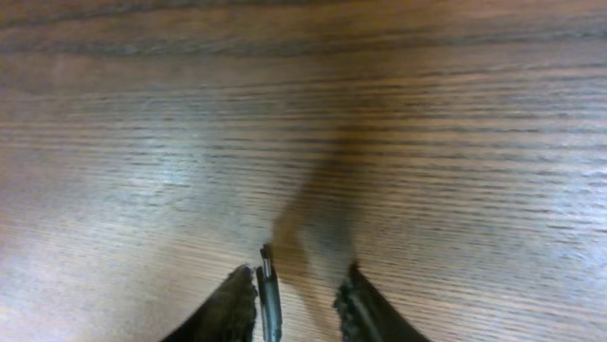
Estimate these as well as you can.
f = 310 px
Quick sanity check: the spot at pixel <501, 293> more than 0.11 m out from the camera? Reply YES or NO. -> NO
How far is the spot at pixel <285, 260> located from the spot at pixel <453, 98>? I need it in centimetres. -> 7.1 cm
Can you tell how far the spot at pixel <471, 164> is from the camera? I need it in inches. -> 2.7 in
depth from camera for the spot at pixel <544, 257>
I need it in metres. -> 0.074 m
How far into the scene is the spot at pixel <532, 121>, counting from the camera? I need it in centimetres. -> 6.2 cm
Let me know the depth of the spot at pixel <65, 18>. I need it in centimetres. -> 8.5 cm
